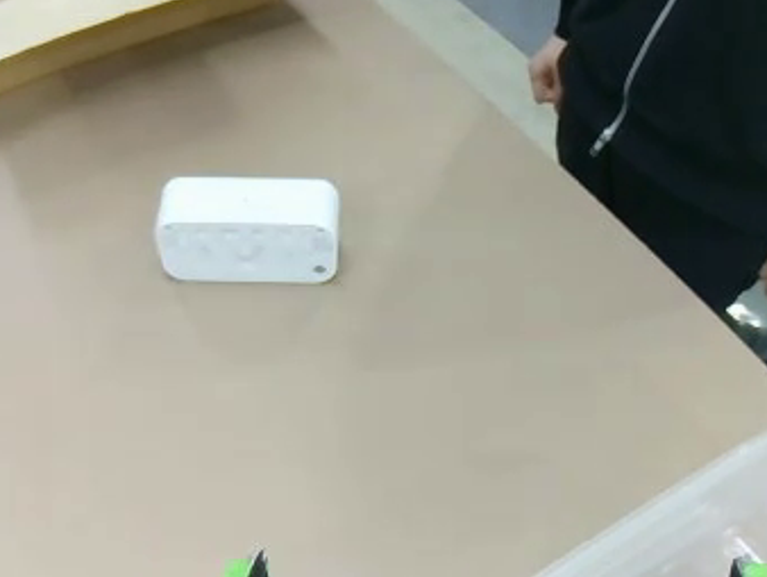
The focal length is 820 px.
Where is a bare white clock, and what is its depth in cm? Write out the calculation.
Position in the image: (250, 228)
Opposite edges: (155, 230), (339, 230)
Size in pixels = 339 - 155 = 184 px
Actual size ≈ 13.7 cm
Distance from the camera = focal length × actual size / size in pixels = 820 × 13.7 / 184 = 61.1 cm
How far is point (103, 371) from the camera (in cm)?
56.7
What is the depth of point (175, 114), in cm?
74.5
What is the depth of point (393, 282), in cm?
64.9
